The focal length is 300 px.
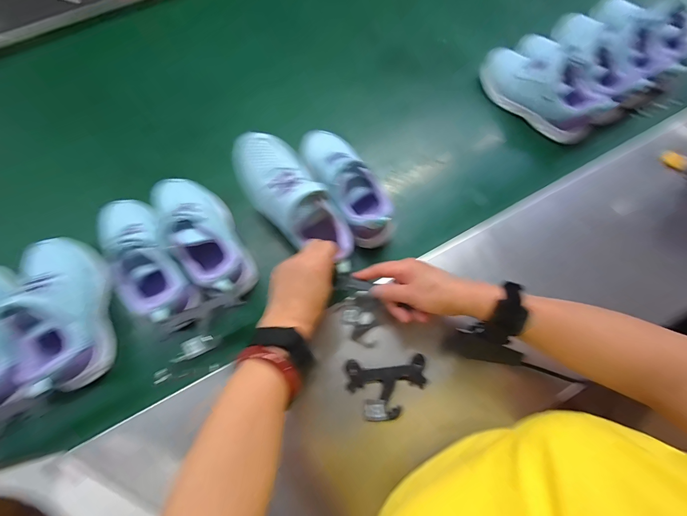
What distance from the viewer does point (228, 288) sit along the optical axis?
15.02 inches

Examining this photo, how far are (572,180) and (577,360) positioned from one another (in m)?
0.31

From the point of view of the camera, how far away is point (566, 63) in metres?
0.49

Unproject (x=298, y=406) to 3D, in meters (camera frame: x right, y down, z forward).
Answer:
(-0.068, 0.223, 0.446)

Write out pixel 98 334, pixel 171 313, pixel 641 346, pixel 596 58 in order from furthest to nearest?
1. pixel 596 58
2. pixel 98 334
3. pixel 171 313
4. pixel 641 346

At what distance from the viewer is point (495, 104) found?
1.848 feet

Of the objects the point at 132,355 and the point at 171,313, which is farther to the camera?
the point at 132,355

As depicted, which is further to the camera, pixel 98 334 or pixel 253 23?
pixel 253 23

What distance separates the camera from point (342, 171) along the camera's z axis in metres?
0.43

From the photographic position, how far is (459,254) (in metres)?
0.44

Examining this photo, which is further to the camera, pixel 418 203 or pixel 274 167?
pixel 418 203

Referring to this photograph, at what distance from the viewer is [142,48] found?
783 millimetres

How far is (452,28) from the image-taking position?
66.2 centimetres

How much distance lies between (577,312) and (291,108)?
0.80 meters

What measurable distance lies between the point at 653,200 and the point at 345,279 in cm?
55.3

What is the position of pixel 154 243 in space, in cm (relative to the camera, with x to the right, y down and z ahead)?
(-24.7, -2.0, 39.0)

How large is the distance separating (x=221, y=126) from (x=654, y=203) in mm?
1009

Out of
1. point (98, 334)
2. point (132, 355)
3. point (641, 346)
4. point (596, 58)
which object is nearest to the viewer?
point (641, 346)

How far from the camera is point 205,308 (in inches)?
14.75

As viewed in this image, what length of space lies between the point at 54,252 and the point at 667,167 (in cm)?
97.7

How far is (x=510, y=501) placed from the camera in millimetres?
187

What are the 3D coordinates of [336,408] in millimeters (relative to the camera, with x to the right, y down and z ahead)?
(-11, 230, 454)

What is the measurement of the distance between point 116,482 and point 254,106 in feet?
2.80
